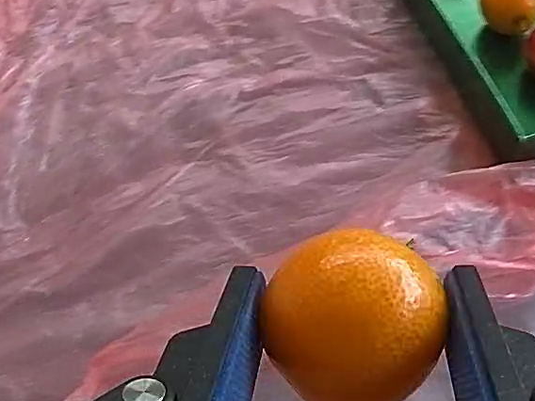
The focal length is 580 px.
> In which direction, left or right, would the orange at (353, 312) travel across the frame if it were taken away from the middle?
Right
> If this photo were cut into a left photo and a right photo, which one, right or left, would the orange at (353, 312) mostly fit into?
Right
